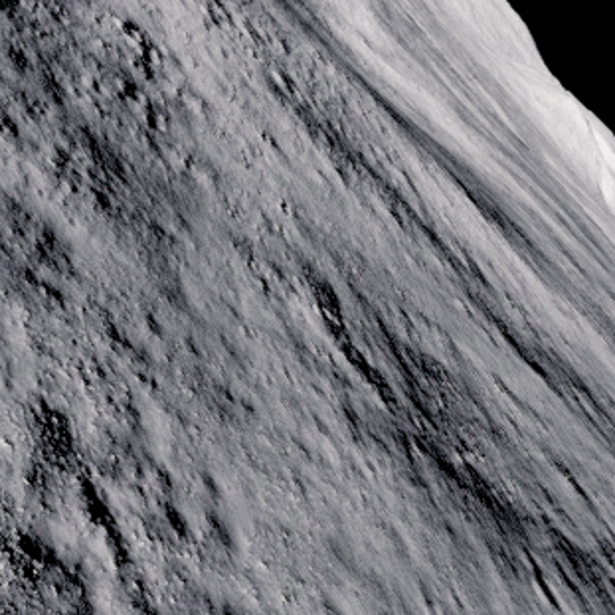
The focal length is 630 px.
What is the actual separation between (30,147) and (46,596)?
29.7 feet

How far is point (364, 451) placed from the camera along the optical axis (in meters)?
13.9

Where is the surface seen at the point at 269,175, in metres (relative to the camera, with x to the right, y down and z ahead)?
(-1.26, -4.53, 21.20)

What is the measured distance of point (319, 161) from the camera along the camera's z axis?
26.1 meters

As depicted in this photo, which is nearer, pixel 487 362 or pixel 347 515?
pixel 347 515

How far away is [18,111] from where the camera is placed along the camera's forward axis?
1333cm

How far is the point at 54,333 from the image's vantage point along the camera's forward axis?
10.0 metres

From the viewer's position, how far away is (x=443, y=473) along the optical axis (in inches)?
617

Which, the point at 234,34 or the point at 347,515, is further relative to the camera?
the point at 234,34

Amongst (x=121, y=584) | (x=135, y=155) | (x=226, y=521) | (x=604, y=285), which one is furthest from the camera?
(x=604, y=285)

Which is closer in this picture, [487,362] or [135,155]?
[135,155]

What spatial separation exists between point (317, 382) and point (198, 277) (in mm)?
3599

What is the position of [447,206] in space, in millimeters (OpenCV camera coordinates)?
(8694, -6329, 38850)

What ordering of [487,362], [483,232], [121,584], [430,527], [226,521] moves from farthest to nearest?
[483,232] > [487,362] > [430,527] > [226,521] > [121,584]

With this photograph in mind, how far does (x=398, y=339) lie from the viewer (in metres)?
19.9

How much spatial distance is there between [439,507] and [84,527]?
8700mm

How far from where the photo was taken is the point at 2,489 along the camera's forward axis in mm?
7741

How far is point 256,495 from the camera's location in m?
10.7

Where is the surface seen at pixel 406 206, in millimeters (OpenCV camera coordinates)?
(4986, -5152, 31624)

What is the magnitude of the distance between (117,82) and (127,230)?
637 cm

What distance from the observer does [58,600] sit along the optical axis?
7.30 m

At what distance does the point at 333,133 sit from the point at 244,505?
76.9 ft

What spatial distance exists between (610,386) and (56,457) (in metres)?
37.0
